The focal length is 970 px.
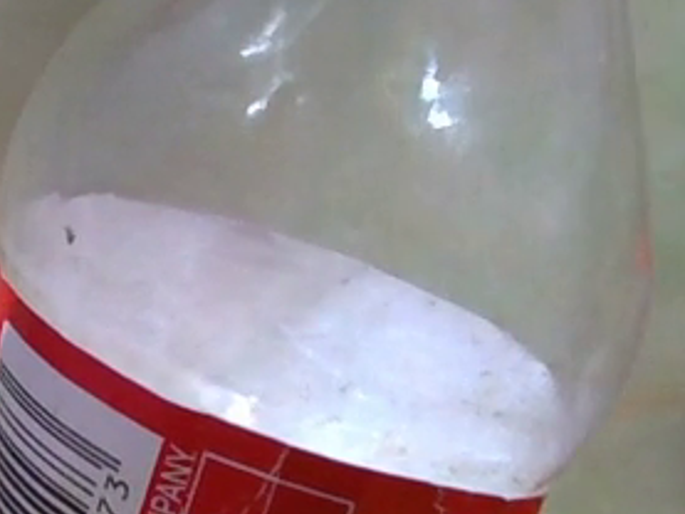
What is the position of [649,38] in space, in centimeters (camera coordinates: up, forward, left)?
(3.9, 18.1, -5.4)

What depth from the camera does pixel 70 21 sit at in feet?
0.50

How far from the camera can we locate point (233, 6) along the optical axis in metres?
0.15

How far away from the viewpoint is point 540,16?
0.536 ft

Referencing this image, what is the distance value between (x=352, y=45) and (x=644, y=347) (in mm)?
85

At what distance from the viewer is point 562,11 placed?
0.539 feet

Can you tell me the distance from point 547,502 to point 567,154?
0.07m

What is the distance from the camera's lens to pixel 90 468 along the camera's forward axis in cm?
6.9

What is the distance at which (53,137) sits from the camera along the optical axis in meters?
0.14

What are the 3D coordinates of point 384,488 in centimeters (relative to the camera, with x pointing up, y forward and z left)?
(-1.6, 7.0, -0.3)

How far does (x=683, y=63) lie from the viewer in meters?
0.18

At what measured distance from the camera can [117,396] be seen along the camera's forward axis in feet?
0.22

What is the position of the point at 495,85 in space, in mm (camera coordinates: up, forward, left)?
(28, 164, -25)

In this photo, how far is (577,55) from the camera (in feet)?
0.55
